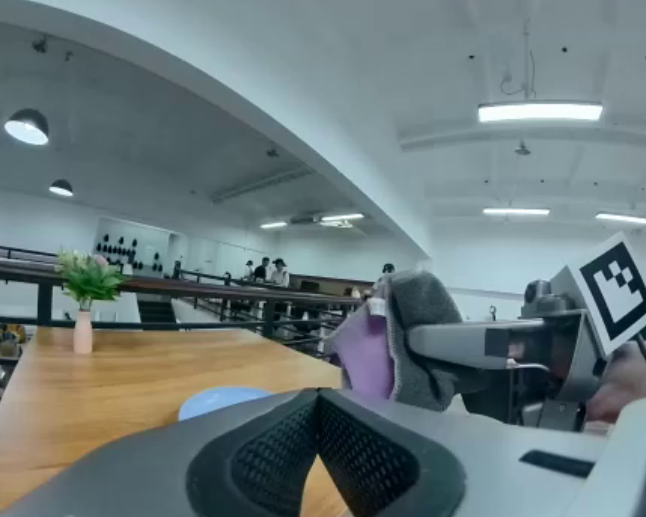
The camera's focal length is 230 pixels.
Is the spot at 335,146 more remote from the camera than the spot at 310,133? -> Yes.
Roughly how far is the spot at 335,146 from the spot at 196,110 in the actual scene (centimetres)? -> 215 cm.
Can you see whether the spot at 134,376 or the spot at 348,134 is farther from the camera? -> The spot at 348,134.
Is the spot at 472,374 nearer than 6.2 cm to the camera or not? -> No.
Who's farther from the camera here, the spot at 196,110 or the spot at 109,201? -> The spot at 109,201.
